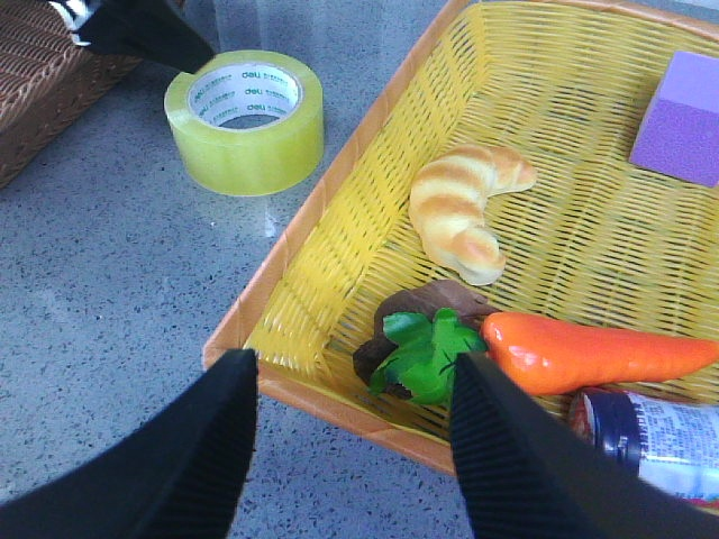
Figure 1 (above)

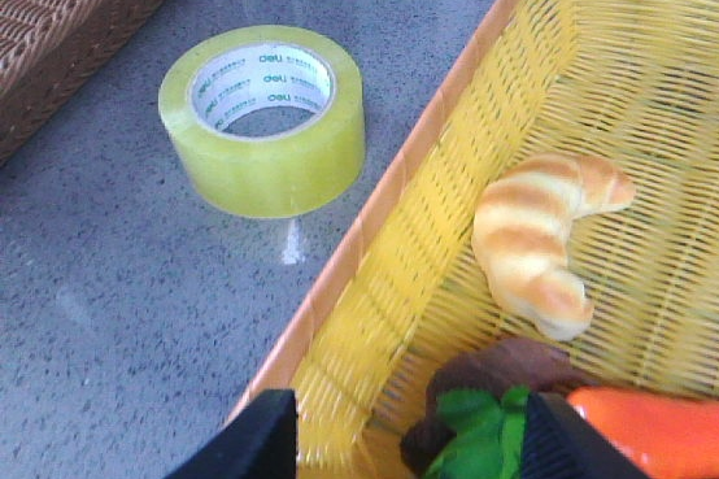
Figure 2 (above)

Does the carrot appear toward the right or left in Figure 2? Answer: right
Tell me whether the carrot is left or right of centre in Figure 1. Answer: right
